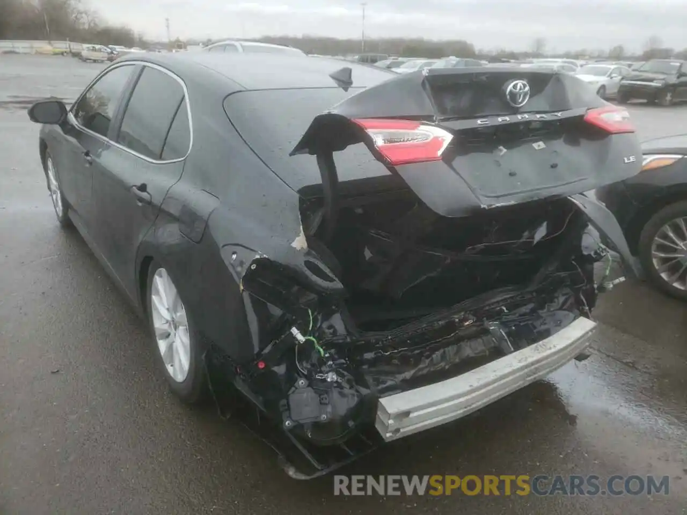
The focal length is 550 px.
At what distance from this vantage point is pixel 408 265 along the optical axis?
2375 mm

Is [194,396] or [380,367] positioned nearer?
[380,367]

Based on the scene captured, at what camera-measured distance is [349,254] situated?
2.39 m

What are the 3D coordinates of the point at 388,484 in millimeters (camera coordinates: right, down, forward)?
(198, 1006, 2418)

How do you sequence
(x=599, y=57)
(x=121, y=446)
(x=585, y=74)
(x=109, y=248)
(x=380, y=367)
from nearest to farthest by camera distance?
1. (x=380, y=367)
2. (x=121, y=446)
3. (x=109, y=248)
4. (x=585, y=74)
5. (x=599, y=57)

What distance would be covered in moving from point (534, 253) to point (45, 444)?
8.39ft

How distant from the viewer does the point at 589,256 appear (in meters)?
2.81

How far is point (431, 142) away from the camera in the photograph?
1878 millimetres

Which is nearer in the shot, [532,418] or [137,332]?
[532,418]

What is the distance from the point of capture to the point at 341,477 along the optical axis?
243 cm

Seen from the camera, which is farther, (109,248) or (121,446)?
(109,248)

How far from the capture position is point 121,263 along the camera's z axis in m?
3.21

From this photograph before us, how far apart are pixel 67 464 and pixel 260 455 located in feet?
2.80

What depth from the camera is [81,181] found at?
3.84 metres

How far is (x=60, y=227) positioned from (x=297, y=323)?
159 inches

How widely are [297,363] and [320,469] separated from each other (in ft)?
1.55

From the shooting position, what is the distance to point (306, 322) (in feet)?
6.67

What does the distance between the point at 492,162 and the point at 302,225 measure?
0.74 meters

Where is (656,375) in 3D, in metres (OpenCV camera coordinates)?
(1.87, 0.71, 3.26)

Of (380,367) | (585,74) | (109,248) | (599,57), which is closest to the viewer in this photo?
(380,367)

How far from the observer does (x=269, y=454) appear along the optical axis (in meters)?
2.53

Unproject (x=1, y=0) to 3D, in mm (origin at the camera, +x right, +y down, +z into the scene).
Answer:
(-38545, -29037, 61656)

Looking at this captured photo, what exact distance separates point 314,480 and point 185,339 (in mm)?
912
